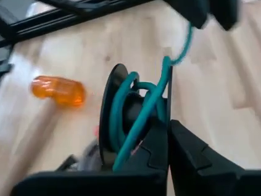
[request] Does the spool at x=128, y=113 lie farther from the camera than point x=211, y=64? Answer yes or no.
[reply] No
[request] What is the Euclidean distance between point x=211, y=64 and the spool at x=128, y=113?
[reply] 269 mm
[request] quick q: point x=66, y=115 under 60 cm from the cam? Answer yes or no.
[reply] Yes
